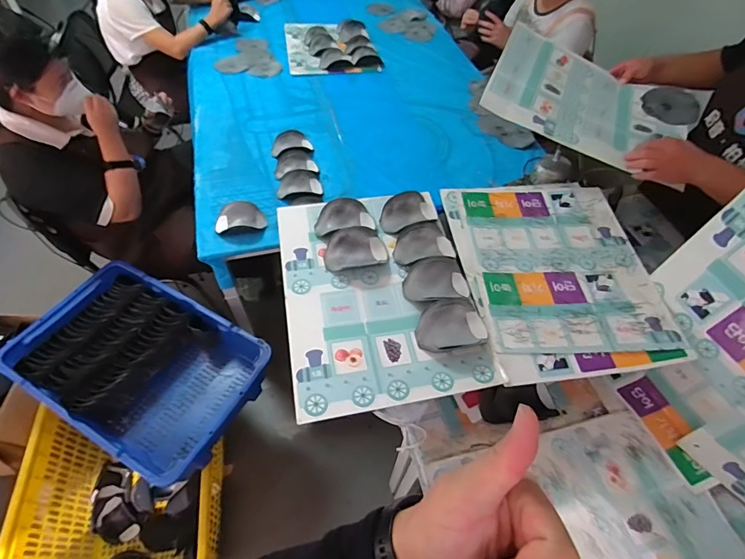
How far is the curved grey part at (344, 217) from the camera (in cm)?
96.9
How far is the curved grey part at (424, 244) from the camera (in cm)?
92.9
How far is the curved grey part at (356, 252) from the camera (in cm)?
91.4
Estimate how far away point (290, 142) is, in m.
1.38
